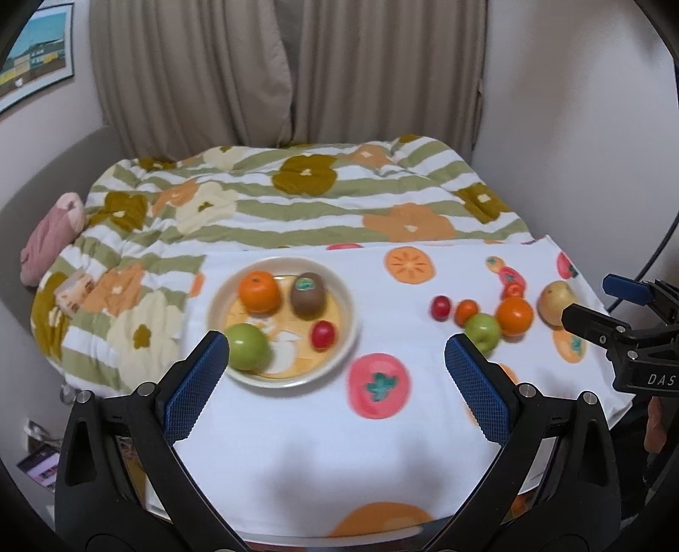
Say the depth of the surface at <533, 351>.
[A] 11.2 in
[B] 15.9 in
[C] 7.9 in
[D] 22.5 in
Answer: [A] 11.2 in
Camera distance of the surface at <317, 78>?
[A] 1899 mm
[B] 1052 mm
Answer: [B] 1052 mm
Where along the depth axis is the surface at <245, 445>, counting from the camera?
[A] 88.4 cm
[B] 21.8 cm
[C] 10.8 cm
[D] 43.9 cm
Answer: [B] 21.8 cm
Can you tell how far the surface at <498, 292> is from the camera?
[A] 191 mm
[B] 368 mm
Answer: [B] 368 mm
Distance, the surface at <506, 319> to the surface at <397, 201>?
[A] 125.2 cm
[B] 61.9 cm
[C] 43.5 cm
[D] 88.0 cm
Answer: [B] 61.9 cm
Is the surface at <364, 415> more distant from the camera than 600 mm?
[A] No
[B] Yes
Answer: [A] No
